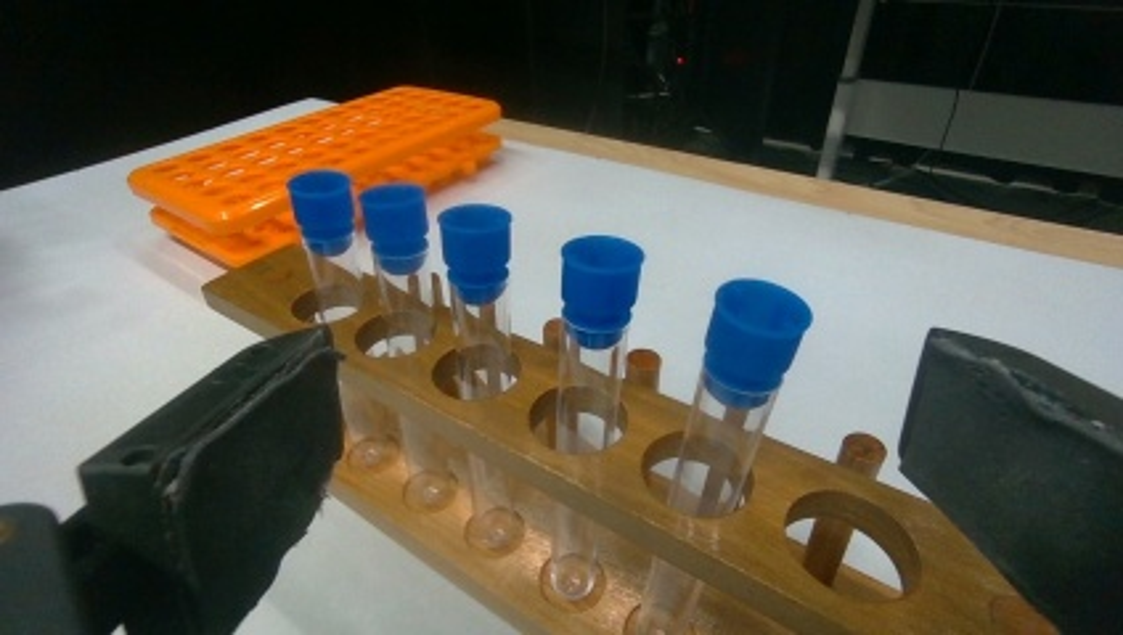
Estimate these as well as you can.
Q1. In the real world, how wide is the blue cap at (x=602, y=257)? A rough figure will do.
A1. About 14 mm.

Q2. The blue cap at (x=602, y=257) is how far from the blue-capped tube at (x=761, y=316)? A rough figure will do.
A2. approx 36 mm

